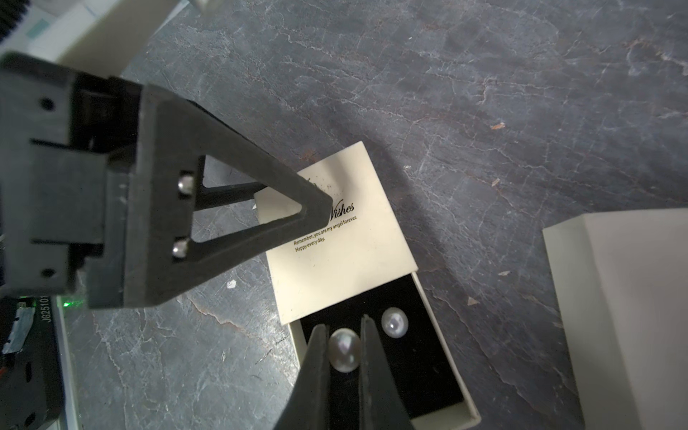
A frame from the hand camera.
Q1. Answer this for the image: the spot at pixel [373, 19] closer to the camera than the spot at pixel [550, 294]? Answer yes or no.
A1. No.

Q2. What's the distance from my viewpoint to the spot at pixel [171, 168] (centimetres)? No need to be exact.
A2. Looks like 7 centimetres.

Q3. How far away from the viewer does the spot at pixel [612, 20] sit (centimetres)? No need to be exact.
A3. Roughly 17 centimetres.

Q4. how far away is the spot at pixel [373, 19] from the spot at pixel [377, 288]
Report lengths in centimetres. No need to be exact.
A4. About 23 centimetres.

